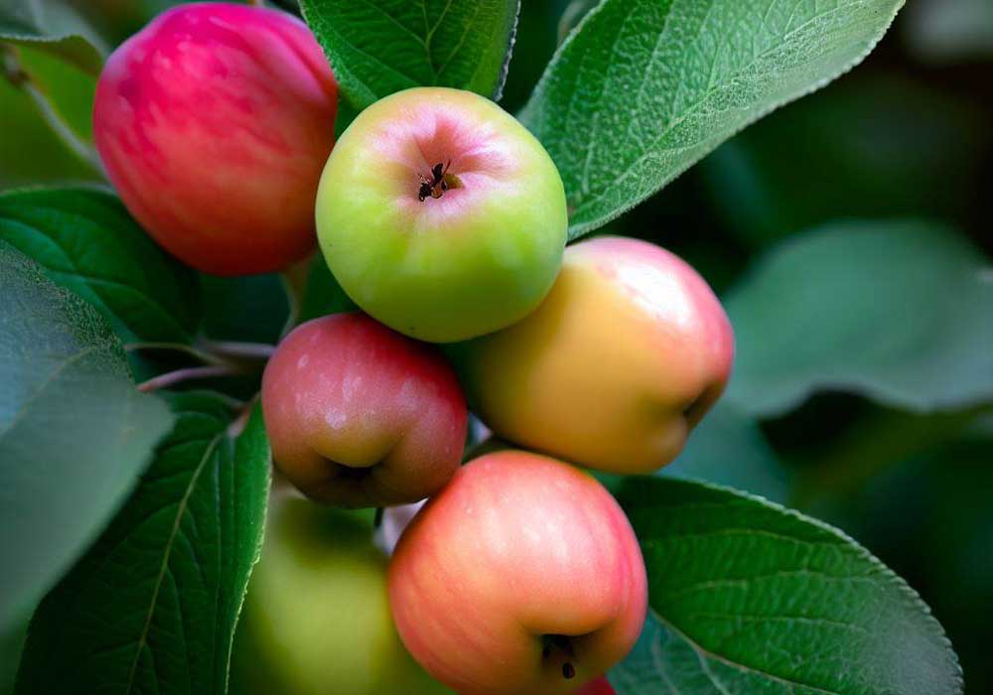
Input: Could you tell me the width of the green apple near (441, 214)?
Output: Approx. 4.6 cm
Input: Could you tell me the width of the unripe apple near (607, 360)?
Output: Approx. 5.0 cm
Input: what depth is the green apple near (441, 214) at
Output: Approx. 28.8 cm
